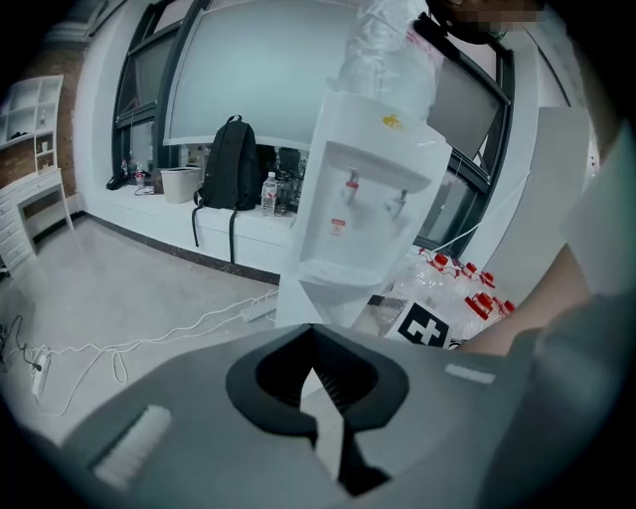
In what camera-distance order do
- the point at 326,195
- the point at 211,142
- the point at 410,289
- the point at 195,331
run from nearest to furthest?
the point at 326,195 → the point at 195,331 → the point at 410,289 → the point at 211,142

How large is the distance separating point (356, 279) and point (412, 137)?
0.361m

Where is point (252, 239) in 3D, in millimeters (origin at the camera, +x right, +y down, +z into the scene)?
(-328, -69, 761)

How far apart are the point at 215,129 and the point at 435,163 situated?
1.265m

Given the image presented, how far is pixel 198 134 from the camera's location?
75.8 cm

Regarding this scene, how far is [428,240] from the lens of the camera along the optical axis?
1159 millimetres

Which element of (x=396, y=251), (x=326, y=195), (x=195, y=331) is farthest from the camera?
(x=195, y=331)

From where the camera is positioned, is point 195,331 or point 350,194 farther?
point 195,331

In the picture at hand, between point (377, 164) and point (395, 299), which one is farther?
point (395, 299)

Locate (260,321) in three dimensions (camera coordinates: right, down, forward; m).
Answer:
(-0.265, 0.343, 0.676)

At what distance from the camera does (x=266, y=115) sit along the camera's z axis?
2.369ft

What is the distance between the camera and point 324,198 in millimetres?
332

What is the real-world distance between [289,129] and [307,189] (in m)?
0.795

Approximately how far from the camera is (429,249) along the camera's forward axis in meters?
1.058

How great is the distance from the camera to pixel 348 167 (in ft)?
0.907

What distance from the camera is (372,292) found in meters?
0.446

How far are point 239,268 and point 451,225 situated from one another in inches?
70.08

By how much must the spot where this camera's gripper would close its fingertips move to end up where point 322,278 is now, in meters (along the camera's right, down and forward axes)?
(0.012, 0.017, 0.280)

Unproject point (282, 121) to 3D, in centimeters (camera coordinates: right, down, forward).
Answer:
(-19.8, -80.8, 74.6)

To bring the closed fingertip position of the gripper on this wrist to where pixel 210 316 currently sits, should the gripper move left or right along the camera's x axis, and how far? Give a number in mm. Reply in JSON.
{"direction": "left", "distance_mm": 521}

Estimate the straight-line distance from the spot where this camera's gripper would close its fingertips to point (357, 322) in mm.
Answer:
849

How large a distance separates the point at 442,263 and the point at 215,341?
1.097 metres

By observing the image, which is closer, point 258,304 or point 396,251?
point 396,251

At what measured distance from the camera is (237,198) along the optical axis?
0.695 metres

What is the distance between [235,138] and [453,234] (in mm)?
1797

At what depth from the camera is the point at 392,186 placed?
0.309m

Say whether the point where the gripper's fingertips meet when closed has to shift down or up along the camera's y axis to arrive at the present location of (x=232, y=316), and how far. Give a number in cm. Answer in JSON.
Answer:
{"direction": "down", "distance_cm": 26.8}
